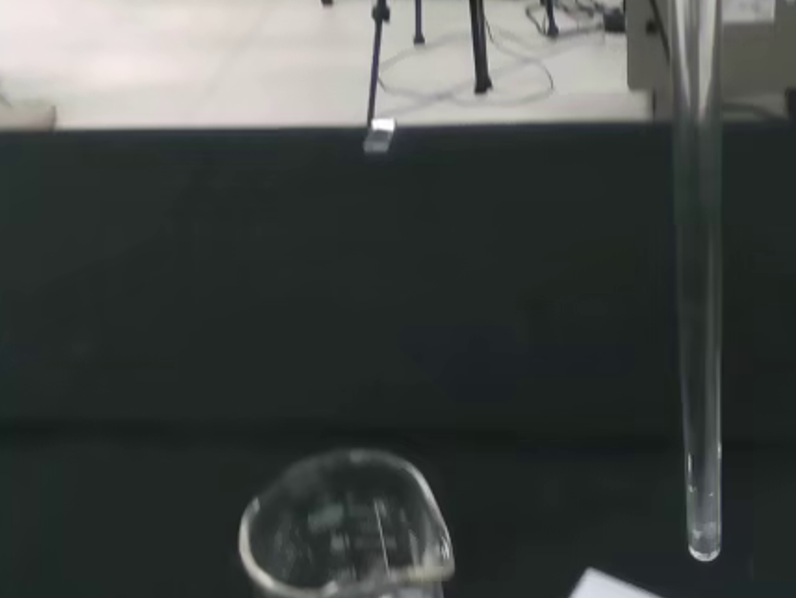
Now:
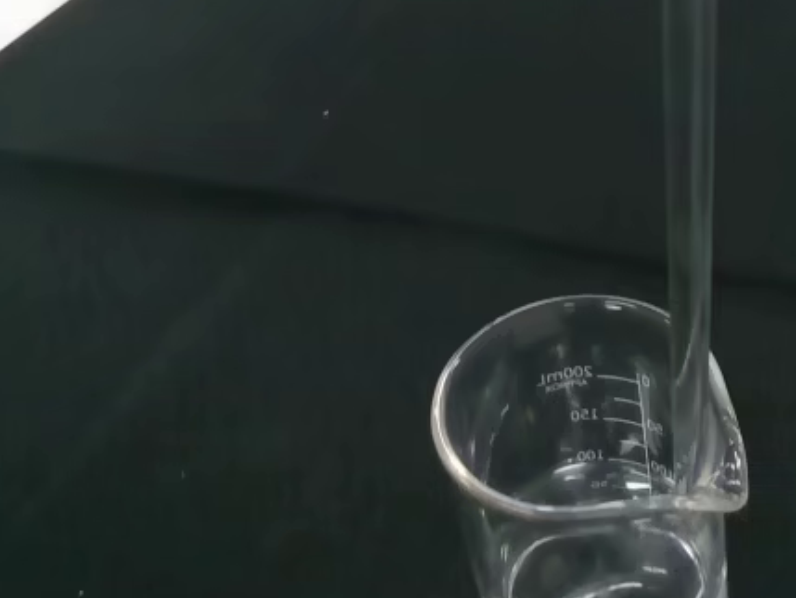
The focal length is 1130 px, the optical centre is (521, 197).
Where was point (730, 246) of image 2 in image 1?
[430, 410]
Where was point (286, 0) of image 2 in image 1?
[29, 253]
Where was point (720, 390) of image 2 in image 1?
[431, 501]
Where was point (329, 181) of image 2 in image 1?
[98, 404]
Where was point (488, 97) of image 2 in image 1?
[226, 318]
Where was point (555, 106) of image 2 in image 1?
[283, 319]
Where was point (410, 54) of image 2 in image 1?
[152, 289]
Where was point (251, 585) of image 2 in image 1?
out of view
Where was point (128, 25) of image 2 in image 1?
out of view
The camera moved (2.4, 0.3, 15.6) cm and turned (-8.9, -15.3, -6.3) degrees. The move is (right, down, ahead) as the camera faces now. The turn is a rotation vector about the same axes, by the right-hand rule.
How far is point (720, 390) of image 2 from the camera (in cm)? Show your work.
Match in image 1: (431, 501)
Lens distortion: small
With the camera's turn undone = (431, 501) rotated by (8.9, 15.3, 6.3) degrees = (711, 326)
Shift in y = 326 - 390 = -64 px
Pixels from centre = 326 - 197 = 129 px
Depth = (focal length · move down - pixels from centre · move ahead) / shift = (1130 · 0.3 - 129 · 15.6) / (-64) = (339 - 2012.4) / (-64) = -1673.4 / (-64) = 26.1 cm
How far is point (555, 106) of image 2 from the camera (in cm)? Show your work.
Match in image 1: (283, 319)
Lens distortion: small
With the camera's turn undone = (283, 319) rotated by (8.9, 15.3, 6.3) degrees = (587, 132)
Shift in x = 587 - 555 = 32 px
Pixels from centre = 587 - 521 = 66 px
Depth = (focal length · move right - pixels from centre · move ahead) / shift = (1130 · 2.4 - 66 · 15.6) / 32 = (2712 - 1029.6) / 32 = 1682.4 / 32 = 52.6 cm
